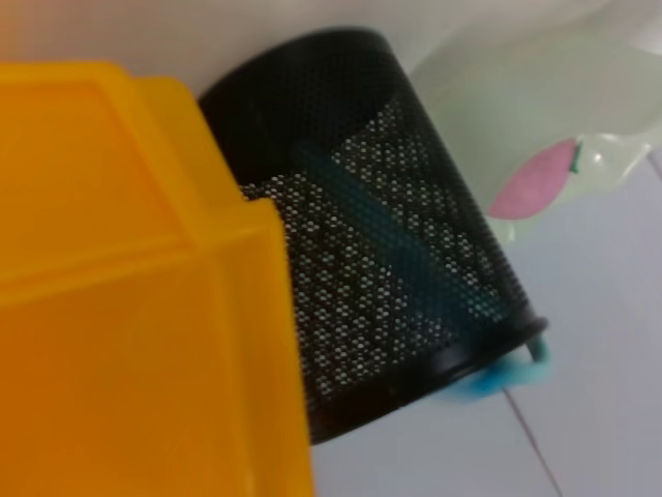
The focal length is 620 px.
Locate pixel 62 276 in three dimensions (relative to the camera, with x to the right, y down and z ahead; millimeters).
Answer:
(-40, 4, 91)

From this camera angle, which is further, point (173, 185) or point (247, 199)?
point (247, 199)

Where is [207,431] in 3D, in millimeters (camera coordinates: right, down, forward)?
(-22, 31, 109)

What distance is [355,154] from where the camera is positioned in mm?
173

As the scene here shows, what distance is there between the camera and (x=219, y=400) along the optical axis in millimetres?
109

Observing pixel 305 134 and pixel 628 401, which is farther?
pixel 628 401

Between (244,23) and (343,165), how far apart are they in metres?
0.044

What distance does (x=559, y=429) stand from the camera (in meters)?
0.494

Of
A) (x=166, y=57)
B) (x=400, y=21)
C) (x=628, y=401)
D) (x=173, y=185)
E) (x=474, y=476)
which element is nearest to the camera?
(x=173, y=185)

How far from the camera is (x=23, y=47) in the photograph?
0.131 m

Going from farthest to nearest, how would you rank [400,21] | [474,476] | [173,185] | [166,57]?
1. [474,476]
2. [400,21]
3. [166,57]
4. [173,185]

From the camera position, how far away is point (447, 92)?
0.261 m

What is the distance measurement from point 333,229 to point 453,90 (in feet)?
0.400

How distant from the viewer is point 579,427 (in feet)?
1.664

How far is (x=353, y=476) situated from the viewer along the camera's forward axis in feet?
1.275

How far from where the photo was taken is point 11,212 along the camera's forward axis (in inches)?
3.59

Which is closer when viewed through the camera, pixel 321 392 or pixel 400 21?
pixel 321 392

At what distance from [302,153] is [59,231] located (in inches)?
3.43

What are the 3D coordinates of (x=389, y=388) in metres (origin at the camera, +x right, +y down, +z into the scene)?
(0.013, 0.034, 0.156)

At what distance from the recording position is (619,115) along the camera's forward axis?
22.3 centimetres

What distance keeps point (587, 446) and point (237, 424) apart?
46.4cm
